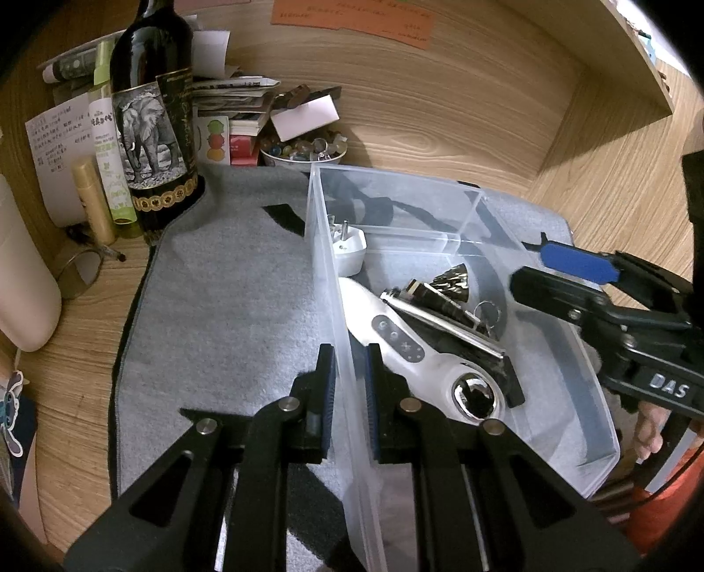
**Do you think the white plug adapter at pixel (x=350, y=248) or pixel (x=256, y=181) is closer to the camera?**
Pretty sure it's the white plug adapter at pixel (x=350, y=248).

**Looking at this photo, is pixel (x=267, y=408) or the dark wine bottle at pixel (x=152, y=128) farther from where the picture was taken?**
The more distant is the dark wine bottle at pixel (x=152, y=128).

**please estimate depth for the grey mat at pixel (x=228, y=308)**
18.1 centimeters, roughly.

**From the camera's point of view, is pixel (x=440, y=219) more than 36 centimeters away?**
No.

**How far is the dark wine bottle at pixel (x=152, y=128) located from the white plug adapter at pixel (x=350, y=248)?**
About 18.0 centimeters apart.

